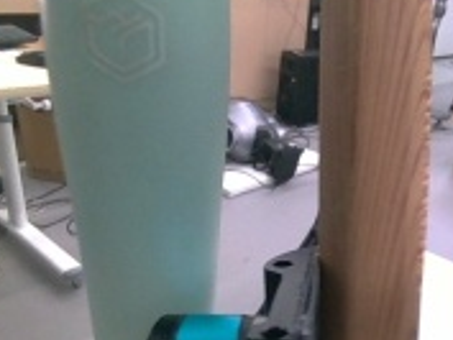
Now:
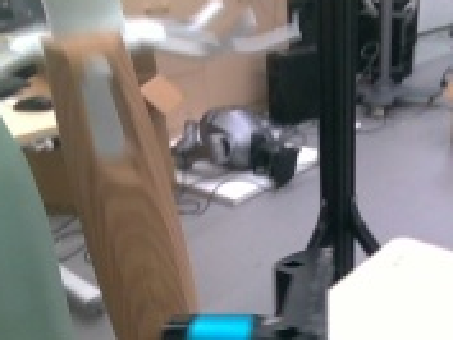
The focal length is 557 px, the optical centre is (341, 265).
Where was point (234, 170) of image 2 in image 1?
[233, 161]
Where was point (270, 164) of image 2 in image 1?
[270, 161]
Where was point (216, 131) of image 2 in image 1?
[221, 120]
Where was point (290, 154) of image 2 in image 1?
[293, 153]
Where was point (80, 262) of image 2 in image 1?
[62, 231]
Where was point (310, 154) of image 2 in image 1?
[313, 157]
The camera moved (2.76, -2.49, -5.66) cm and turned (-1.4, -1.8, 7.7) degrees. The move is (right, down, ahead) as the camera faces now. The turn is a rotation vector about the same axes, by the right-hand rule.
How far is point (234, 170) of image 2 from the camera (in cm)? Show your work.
Same point in image 1: (233, 161)
Lens distortion: small
Without the rotation = (233, 161) rotated by (1.4, 1.8, -7.7) degrees = (237, 162)
Parallax in y = 162 - 170 = -8 px, too small to triangulate
Estimated depth ≈ 266.0 cm
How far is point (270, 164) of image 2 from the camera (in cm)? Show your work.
Same point in image 1: (270, 161)
Lens distortion: small
Without the rotation = (270, 161) rotated by (1.4, 1.8, -7.7) degrees = (273, 157)
Parallax in y = 157 - 164 = -7 px, too small to triangulate
Estimated depth ≈ 256.9 cm
